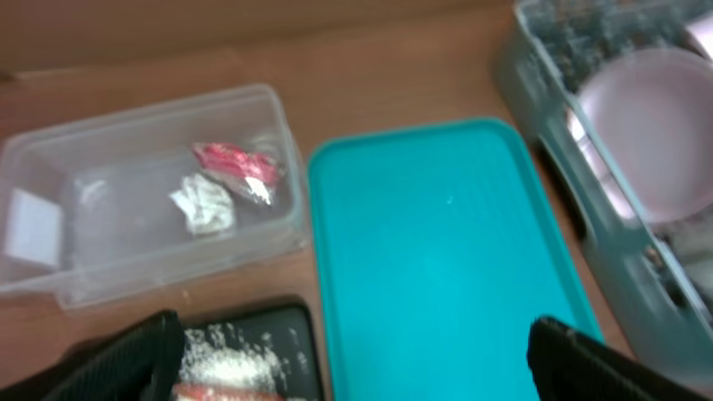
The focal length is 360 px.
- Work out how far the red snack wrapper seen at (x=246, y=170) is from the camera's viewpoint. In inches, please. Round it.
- Approximately 18 inches.
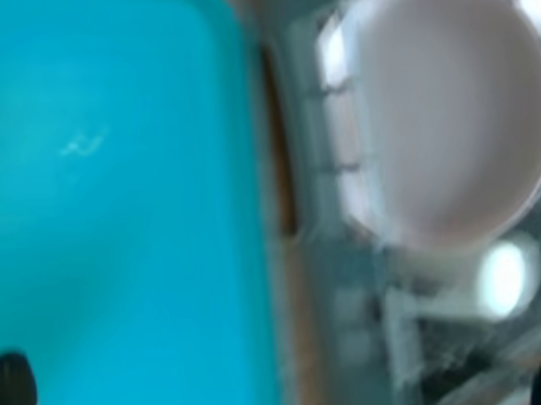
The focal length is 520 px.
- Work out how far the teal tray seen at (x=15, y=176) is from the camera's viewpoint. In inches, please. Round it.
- Approximately 12 inches.
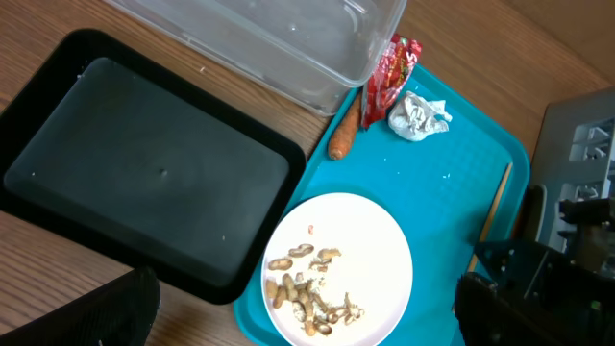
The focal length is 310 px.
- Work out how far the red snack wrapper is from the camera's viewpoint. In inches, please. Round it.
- Approximately 16 inches.
